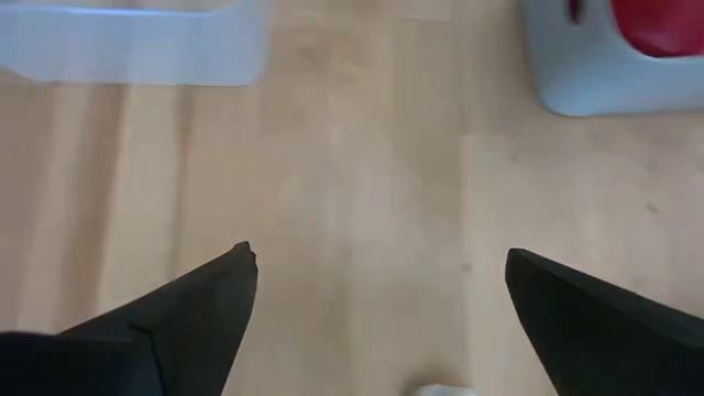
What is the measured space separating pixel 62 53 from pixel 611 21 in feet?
0.986

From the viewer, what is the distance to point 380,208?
0.766 feet

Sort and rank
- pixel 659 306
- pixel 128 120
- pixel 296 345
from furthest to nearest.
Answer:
pixel 128 120
pixel 296 345
pixel 659 306

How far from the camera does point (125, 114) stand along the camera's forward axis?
0.789 ft

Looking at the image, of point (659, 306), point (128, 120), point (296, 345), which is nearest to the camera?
point (659, 306)

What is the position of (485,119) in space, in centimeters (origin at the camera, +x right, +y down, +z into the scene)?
(9.2, -5.6, 24.8)

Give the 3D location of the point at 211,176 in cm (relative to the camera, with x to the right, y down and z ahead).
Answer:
(-9.3, -1.6, 23.4)

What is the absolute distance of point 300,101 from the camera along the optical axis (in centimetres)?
24.6

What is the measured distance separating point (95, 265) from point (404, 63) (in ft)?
0.802

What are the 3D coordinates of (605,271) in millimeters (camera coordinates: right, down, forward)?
(165, 46, 230)

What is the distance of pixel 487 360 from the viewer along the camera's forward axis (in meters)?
0.218

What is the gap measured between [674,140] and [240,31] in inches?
11.78

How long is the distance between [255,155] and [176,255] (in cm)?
8.1

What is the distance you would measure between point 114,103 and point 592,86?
0.309 meters

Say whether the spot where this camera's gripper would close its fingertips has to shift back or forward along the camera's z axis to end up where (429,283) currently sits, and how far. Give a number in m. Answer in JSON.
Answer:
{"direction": "forward", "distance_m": 0.116}

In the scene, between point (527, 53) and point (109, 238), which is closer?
point (109, 238)

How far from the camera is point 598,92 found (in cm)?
21.9

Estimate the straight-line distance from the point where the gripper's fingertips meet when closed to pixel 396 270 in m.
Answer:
0.121

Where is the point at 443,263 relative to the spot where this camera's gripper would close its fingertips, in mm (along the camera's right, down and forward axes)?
(48, 22, 119)

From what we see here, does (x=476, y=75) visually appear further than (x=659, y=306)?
Yes

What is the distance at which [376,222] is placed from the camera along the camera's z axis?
9.13 inches

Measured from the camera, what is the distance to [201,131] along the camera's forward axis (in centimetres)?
24.0

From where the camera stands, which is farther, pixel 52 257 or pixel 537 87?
pixel 537 87

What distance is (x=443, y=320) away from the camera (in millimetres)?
221

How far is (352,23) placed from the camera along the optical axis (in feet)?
0.849

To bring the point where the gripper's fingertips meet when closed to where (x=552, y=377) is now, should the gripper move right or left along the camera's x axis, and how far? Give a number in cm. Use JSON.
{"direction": "right", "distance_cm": 3.9}

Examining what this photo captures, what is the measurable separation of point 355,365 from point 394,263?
66mm
